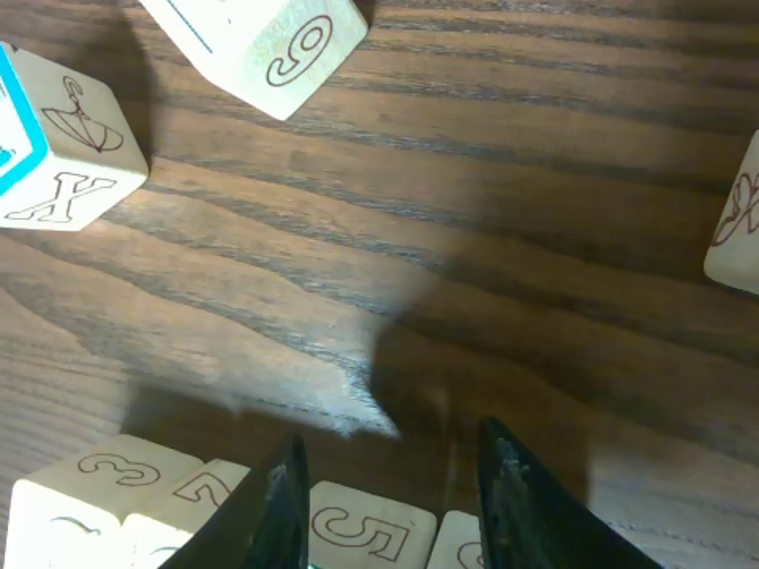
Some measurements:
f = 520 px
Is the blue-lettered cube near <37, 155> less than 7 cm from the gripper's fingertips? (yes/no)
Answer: No.
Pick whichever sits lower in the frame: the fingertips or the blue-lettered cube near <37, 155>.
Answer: The fingertips.
